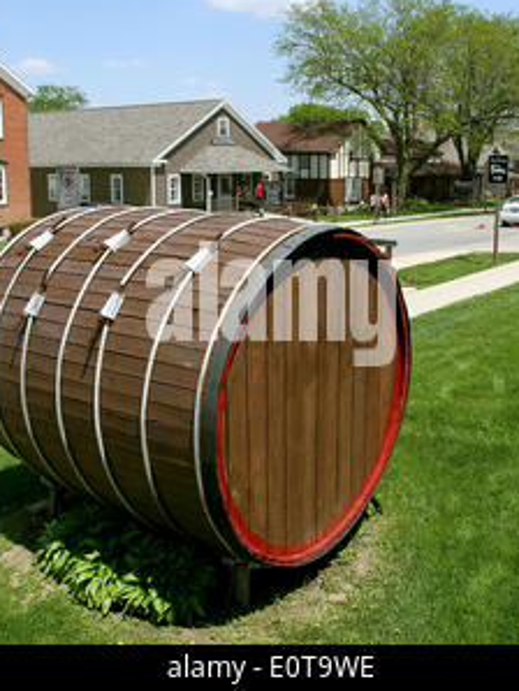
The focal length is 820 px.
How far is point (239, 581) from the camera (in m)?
5.355
